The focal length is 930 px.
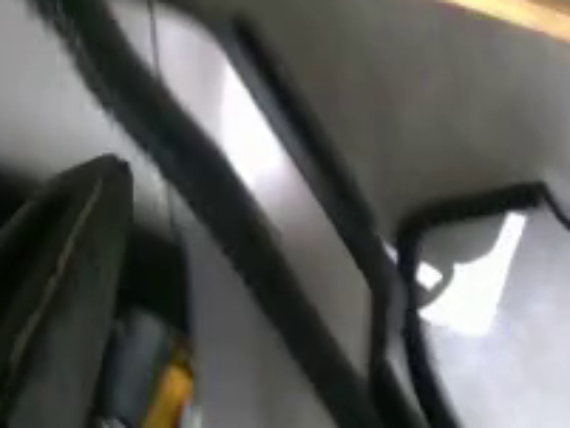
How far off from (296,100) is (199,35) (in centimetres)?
6.2

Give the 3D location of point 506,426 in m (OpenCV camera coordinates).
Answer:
(0.183, 0.176, 0.752)

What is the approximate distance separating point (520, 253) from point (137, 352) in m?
0.290

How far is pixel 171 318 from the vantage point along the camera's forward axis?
47.2cm

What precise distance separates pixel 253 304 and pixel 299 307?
2.2 cm

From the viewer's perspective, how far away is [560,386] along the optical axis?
0.731 meters

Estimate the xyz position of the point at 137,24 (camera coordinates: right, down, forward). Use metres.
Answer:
(-0.064, -0.085, 0.429)

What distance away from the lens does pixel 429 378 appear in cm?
68.0

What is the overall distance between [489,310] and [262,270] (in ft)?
1.076

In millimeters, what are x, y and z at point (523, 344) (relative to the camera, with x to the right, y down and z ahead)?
(190, 105, 724)

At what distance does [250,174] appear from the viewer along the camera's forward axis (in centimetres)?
44.0

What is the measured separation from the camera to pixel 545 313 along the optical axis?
0.712m

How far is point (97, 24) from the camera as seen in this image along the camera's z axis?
0.420 meters

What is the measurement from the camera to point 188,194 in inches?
17.10

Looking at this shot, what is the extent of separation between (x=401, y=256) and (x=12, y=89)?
0.356m

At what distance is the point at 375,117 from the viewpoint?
687 mm

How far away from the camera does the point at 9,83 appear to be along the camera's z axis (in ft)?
1.453
